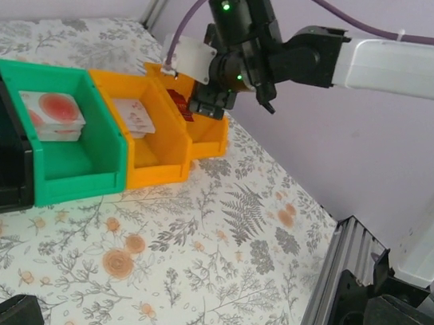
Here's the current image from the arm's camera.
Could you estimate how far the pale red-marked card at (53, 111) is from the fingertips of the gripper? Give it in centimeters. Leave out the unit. 44.0
